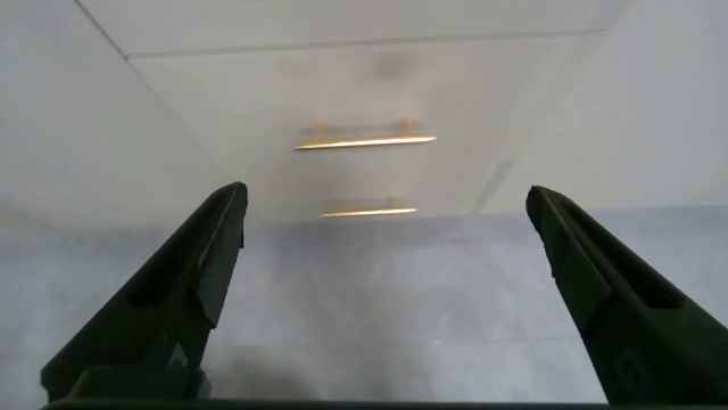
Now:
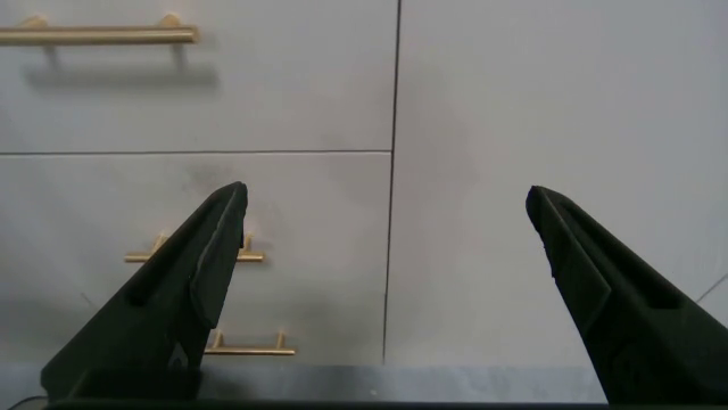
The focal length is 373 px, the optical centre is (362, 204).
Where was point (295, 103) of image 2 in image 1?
out of view
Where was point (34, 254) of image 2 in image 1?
[211, 150]
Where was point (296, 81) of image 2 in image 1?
out of view
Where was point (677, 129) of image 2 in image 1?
out of view
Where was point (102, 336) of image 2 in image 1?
on the gripper
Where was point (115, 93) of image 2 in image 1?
out of view
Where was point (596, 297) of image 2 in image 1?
on the gripper
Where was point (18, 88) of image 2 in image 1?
out of view
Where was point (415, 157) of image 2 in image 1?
[614, 41]
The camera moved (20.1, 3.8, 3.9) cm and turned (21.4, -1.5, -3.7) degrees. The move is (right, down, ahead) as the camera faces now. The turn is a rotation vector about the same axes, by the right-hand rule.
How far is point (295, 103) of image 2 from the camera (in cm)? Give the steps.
Same point in image 1: out of view, so can't triangulate
Depth by eye ≈ 28.5 cm
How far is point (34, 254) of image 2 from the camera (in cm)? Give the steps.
Same point in image 1: (211, 150)
Lens distortion: small
Corrected for the turn = (211, 150) rotated by (-21.4, 1.5, 3.7) degrees = (220, 281)
Shift in x = 220 - 34 = 186 px
Pixels from centre = 220 - 362 = -142 px
Depth = (focal length × move right - pixels from centre × move ahead) / shift = (373 × 20.1 - (-142) × 3.9) / 186 = (7497.3 - (-553.8)) / 186 = 8051.1 / 186 = 43.3 cm
